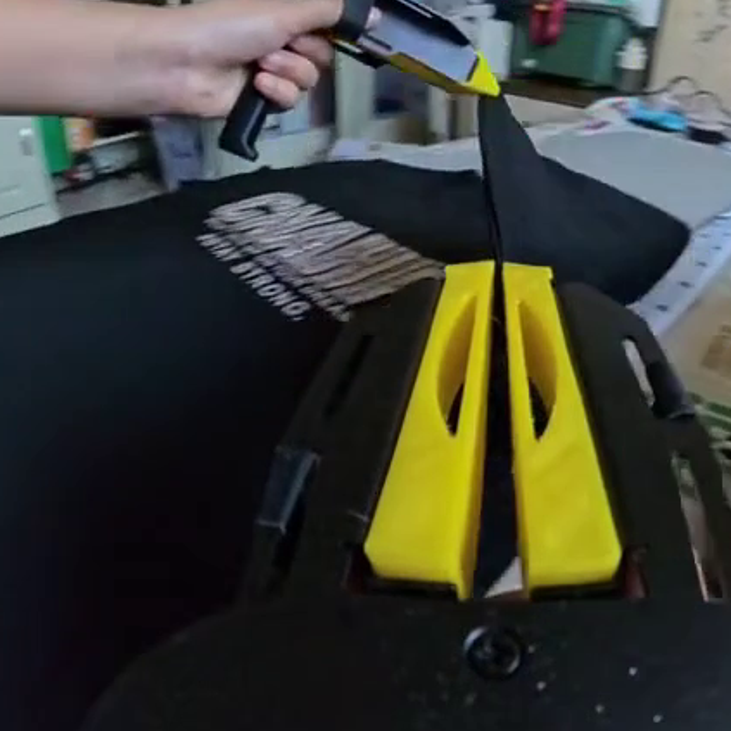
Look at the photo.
In this image, which is closer: the spot at 671,624 or the spot at 712,393? Use a full sentence.
Measured from the camera, the closer of the spot at 671,624 and the spot at 712,393 is the spot at 671,624.

What depth would a depth sensor at the camera report for the spot at 686,158? I need it in meters. Use a full sentence.
Seen from the camera, the spot at 686,158 lies at a depth of 0.83 meters.

distance camera the spot at 239,26
I need it in meters. Use a full sentence.
Along the camera's viewing axis, the spot at 239,26 is 0.22 meters out.

